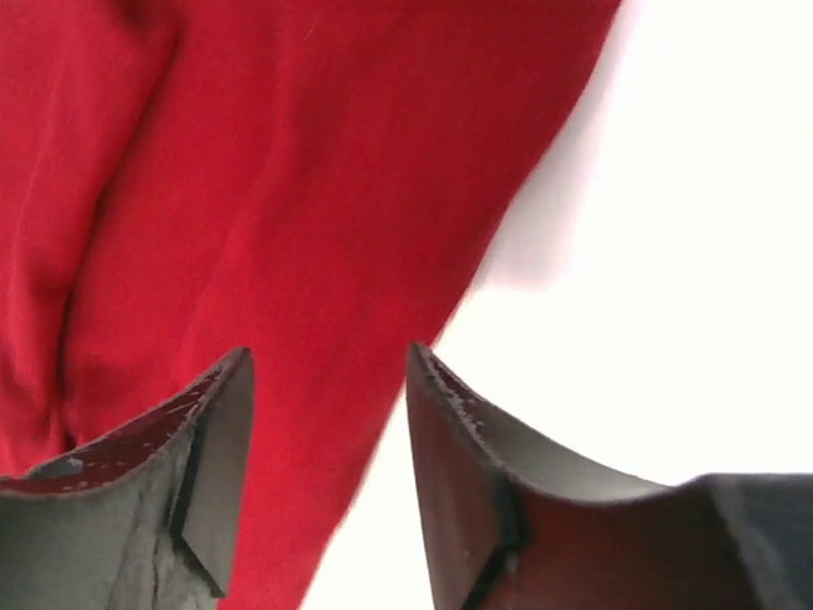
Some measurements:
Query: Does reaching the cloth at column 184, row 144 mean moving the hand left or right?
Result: Left, judging by the image.
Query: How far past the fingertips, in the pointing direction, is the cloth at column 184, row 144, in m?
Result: Approx. 0.085 m.
